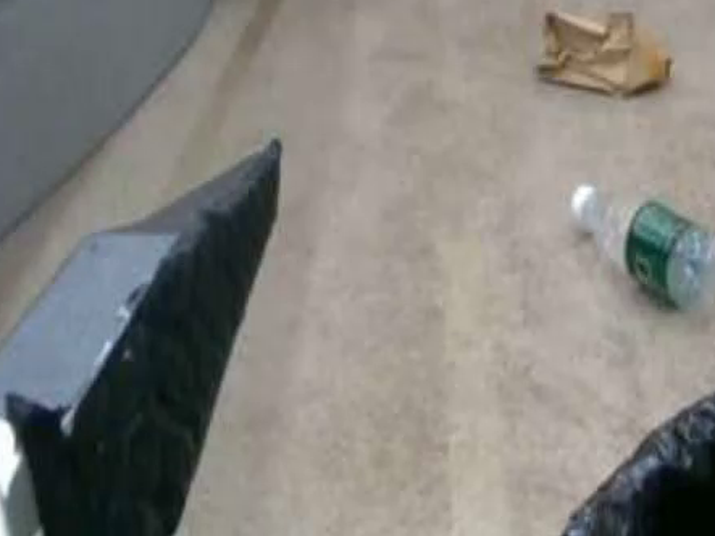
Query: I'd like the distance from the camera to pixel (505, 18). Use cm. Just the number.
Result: 125.4
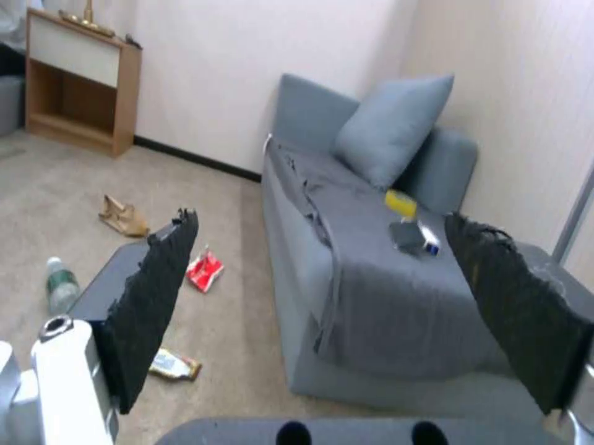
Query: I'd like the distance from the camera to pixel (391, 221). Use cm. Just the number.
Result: 95.1
